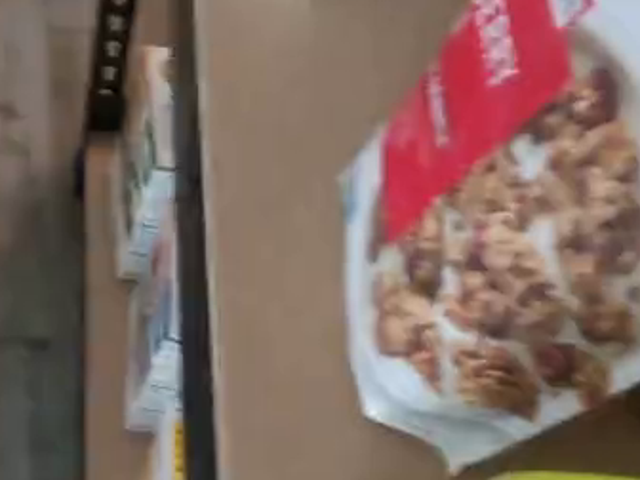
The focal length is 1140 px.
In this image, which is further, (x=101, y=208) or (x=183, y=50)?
(x=101, y=208)

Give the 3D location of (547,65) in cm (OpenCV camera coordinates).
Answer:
(5.8, -4.4, 30.0)

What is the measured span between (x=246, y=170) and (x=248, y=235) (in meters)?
0.03

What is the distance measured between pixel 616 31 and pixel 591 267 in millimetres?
56

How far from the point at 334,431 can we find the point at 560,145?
0.411 feet

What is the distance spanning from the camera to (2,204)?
1213mm

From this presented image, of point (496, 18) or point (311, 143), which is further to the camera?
point (311, 143)

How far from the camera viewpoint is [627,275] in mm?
275

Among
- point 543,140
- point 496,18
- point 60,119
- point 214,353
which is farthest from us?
point 60,119

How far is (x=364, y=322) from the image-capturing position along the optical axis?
14.30 inches

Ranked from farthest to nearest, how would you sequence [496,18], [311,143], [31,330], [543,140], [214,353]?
[31,330], [311,143], [214,353], [496,18], [543,140]

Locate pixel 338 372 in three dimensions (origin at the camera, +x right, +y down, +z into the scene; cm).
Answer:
(0.6, 4.3, 37.6)

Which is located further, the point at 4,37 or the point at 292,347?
the point at 4,37

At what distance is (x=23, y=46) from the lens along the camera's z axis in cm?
132.7

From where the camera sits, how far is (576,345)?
0.30 meters

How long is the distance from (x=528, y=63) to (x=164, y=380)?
667mm

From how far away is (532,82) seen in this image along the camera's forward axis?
0.30 m

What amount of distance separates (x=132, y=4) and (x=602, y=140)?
0.82 meters

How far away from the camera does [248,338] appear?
1.230 ft

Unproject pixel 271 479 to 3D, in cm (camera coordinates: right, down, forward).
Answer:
(-1.5, 7.4, 35.2)

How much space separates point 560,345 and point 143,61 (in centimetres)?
75.3

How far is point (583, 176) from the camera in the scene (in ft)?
0.93

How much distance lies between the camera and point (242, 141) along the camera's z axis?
41.5 centimetres
